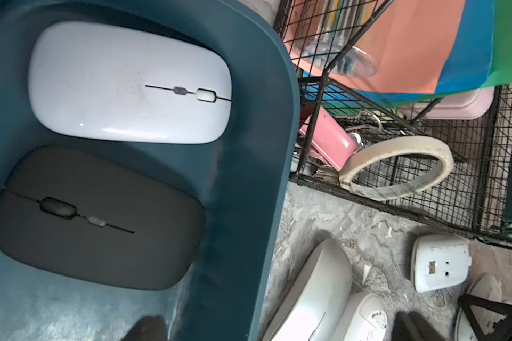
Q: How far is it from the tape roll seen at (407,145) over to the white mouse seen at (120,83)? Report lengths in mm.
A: ~193 millimetres
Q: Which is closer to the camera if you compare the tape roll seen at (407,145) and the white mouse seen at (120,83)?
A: the white mouse
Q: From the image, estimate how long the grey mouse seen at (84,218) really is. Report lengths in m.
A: ~0.105 metres
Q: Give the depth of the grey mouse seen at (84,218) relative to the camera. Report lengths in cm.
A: ~18.0 centimetres
